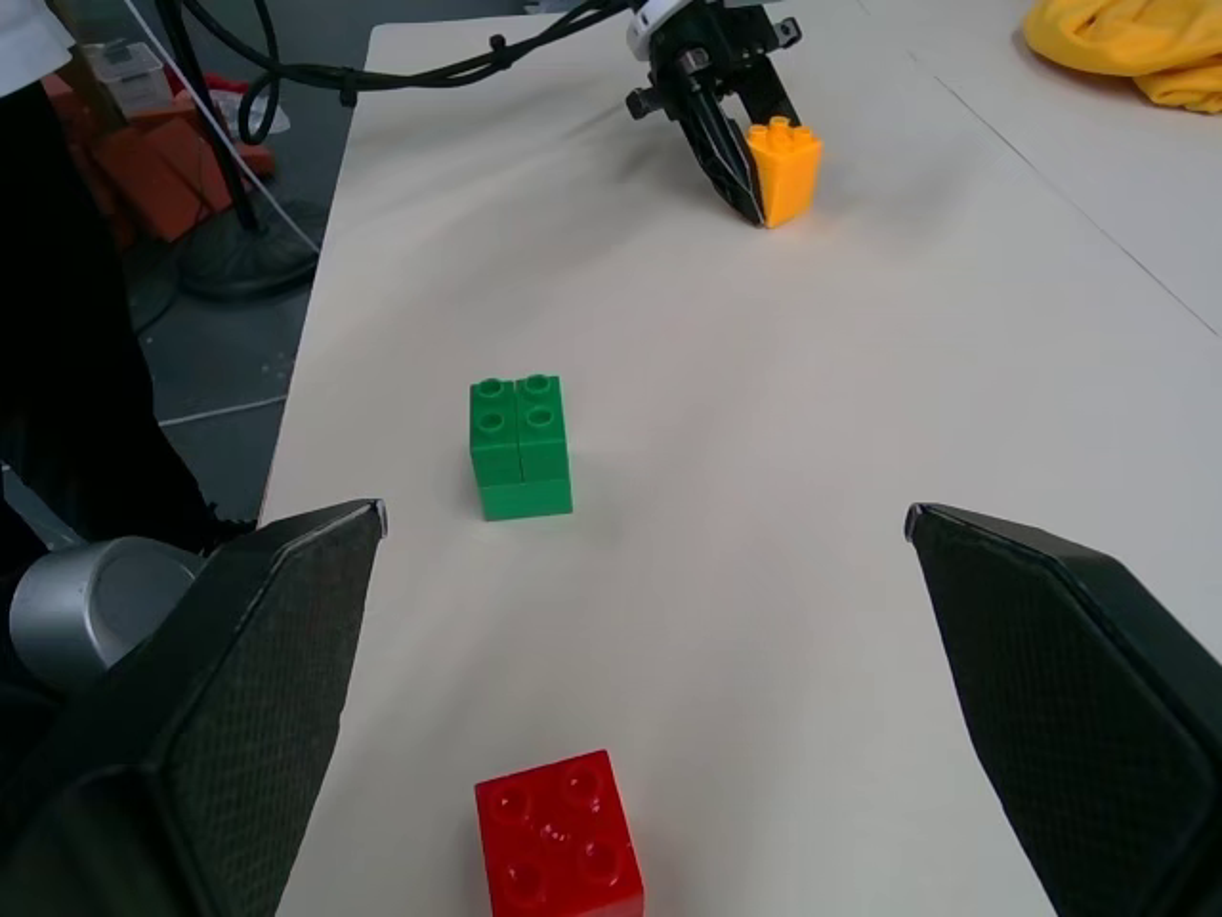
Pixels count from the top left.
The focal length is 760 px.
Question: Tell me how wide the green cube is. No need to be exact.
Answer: 0.03 meters

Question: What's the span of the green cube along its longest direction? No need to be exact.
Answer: 0.04 meters

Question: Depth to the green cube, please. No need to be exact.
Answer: 0.23 meters

